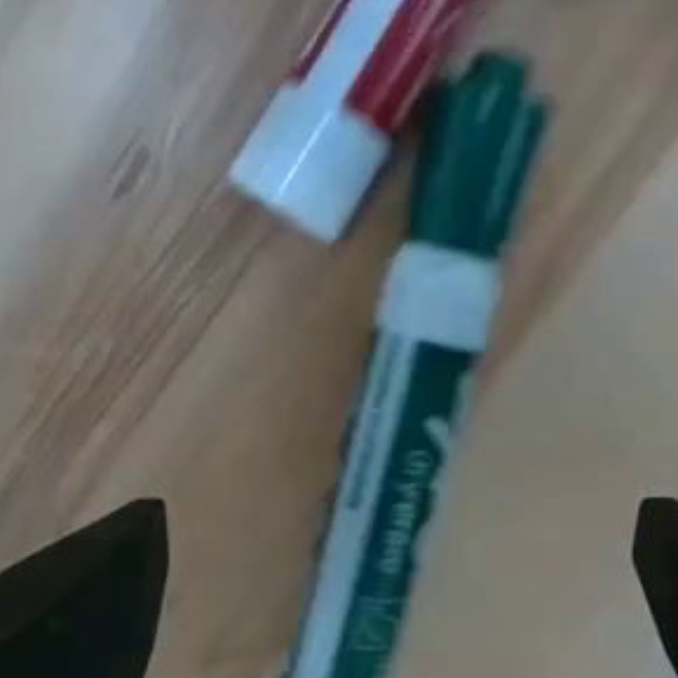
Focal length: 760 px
Operator: From the camera, how far is the white cap near (313, 153)?
Robot: 102 mm
Operator: how wide would u say the white cap near (313, 153) is
Robot: 17 mm
